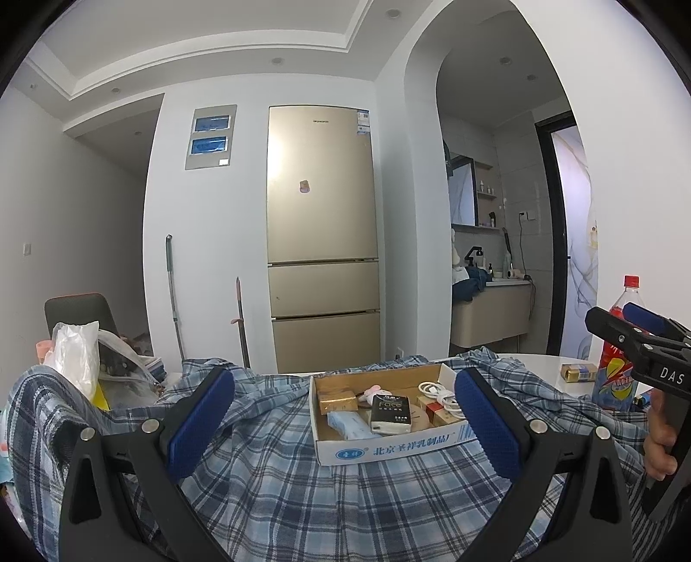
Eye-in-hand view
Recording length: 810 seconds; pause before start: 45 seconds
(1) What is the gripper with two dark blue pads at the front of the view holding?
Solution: Nothing
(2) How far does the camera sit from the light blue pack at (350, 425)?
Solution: approx. 29.1 cm
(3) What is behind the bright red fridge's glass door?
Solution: The fridge is gold, not red, and its doors are solid rather than glass.
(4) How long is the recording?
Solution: 810 seconds
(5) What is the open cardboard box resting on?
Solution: A plaid cloth
